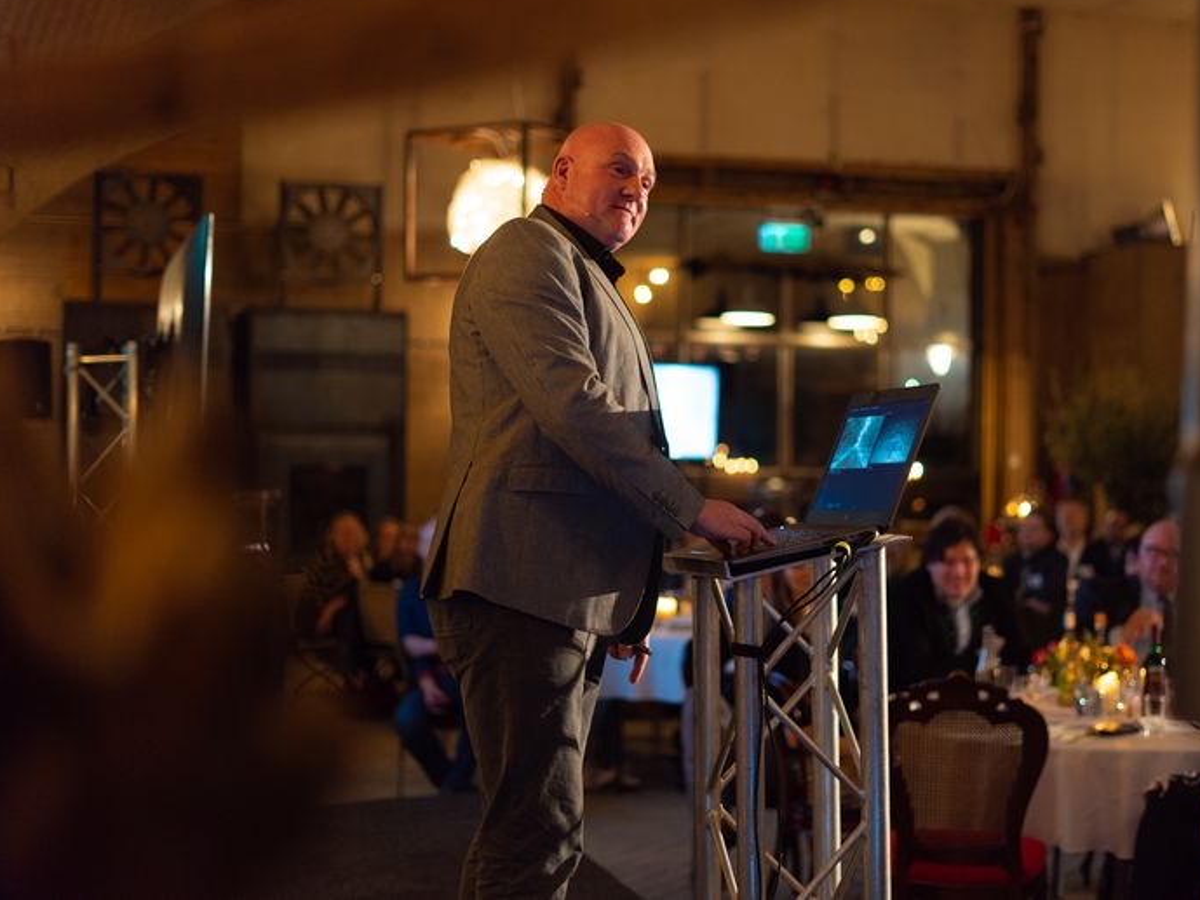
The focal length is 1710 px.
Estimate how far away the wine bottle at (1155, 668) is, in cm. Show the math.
Edge pixels: (1152, 632), (1159, 715)
True size ≈ 24.7 cm
Size in pixels = sqrt((1159 - 1152)^2 + (715 - 632)^2) = 83 px
Depth = focal length * true size / size in pixels = 1710 * 24.7 / 83 = 508.9 cm
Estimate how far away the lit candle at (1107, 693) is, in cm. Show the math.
Edge pixels: (1105, 672), (1113, 713)
True size ≈ 12.7 cm
Size in pixels = sqrt((1113 - 1105)^2 + (713 - 672)^2) = 42 px
Depth = focal length * true size / size in pixels = 1710 * 12.7 / 42 = 517.1 cm
